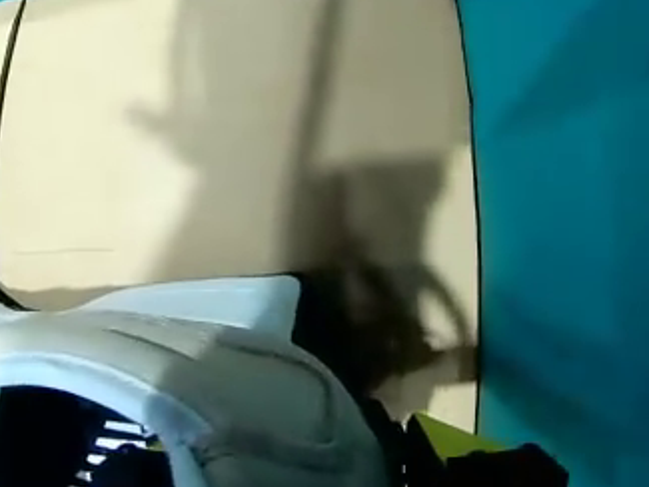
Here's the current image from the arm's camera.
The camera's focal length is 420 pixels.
Query: When you look at this photo, can you tell me which of the two, the spot at (x=622, y=360) or the spot at (x=52, y=238), is positioned farther away from the camera that took it?
A) the spot at (x=52, y=238)
B) the spot at (x=622, y=360)
Result: A
Query: what depth is the spot at (x=50, y=184) at
A) 152 millimeters
B) 257 millimeters
Result: A
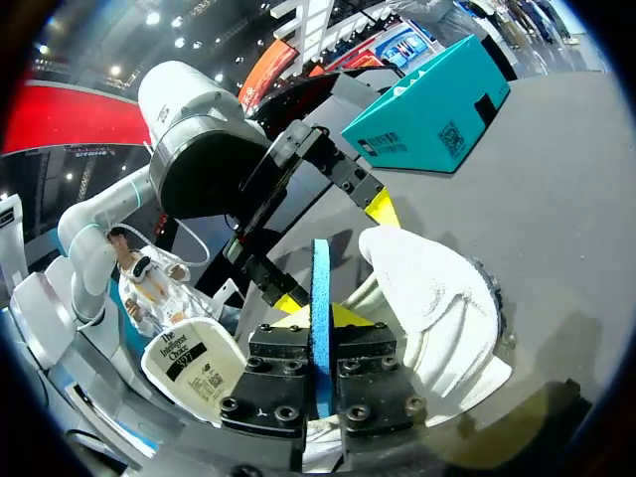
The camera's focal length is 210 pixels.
Query: When you look at this photo, can you tell me which of the two, the spot at (x=244, y=327) or the spot at (x=338, y=146), is positioned farther away from the camera that took it?
A) the spot at (x=338, y=146)
B) the spot at (x=244, y=327)
Result: A
Query: what depth is the spot at (x=395, y=170) at
A) 454 millimeters
B) 2141 millimeters
C) 1276 millimeters
D) 761 millimeters
Result: A
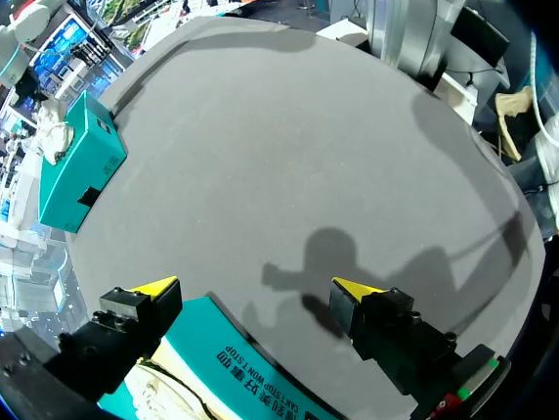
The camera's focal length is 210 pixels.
Query: When you look at this photo, can you tell me which of the two, the spot at (x=296, y=225) or the spot at (x=332, y=36), is positioned farther away from the camera that took it?
A) the spot at (x=296, y=225)
B) the spot at (x=332, y=36)
Result: B
Query: what depth is the spot at (x=321, y=298) at
A) 582 millimeters
B) 267 millimeters
Result: B
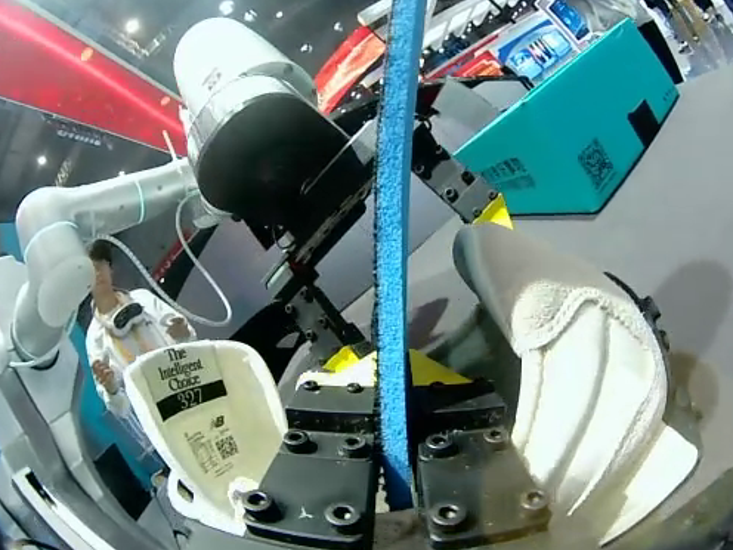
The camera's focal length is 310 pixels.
Query: When you look at this photo, can you tell me which of the two, the spot at (x=481, y=65) or the spot at (x=407, y=482), is positioned farther away from the camera that took it?
A) the spot at (x=481, y=65)
B) the spot at (x=407, y=482)
Result: A
Query: what depth is the spot at (x=492, y=181) at
A) 440 millimeters
B) 910 millimeters
Result: A
